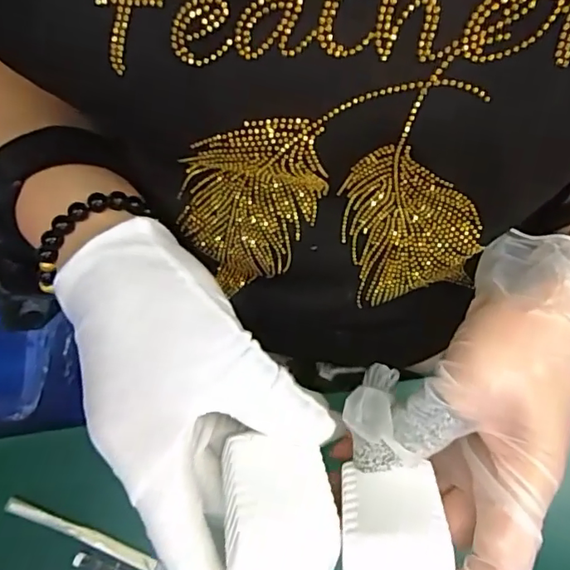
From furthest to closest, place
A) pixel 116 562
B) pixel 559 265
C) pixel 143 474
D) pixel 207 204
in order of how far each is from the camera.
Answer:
pixel 116 562 → pixel 207 204 → pixel 559 265 → pixel 143 474

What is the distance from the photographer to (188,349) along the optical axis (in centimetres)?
20.3

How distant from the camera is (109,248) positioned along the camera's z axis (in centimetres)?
21.1

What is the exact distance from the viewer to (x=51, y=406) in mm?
735

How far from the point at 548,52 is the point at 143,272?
0.156m

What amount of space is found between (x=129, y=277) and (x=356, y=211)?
10.1 centimetres

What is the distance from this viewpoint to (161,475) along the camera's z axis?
0.644 feet

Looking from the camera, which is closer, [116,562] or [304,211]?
[304,211]

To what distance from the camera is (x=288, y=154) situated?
20.0 cm

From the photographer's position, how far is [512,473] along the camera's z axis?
0.190m

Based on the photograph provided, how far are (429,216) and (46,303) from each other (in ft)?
0.628

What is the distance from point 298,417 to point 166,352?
0.060 meters

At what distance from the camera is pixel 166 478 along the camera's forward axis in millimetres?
197

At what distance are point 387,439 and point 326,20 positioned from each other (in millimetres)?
150

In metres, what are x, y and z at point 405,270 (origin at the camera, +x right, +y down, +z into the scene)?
(0.058, -0.007, 0.249)

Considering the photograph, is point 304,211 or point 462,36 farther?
point 304,211

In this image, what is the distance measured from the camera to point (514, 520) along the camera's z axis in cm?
18.4

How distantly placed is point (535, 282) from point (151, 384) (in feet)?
0.518

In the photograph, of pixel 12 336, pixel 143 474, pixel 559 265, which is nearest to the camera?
pixel 143 474

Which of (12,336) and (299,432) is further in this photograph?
(12,336)

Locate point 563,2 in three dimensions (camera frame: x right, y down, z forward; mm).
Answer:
(76, -77, 137)

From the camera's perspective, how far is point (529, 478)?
0.187 metres

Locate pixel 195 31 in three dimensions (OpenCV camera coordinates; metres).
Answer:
(-0.026, -0.077, 0.166)
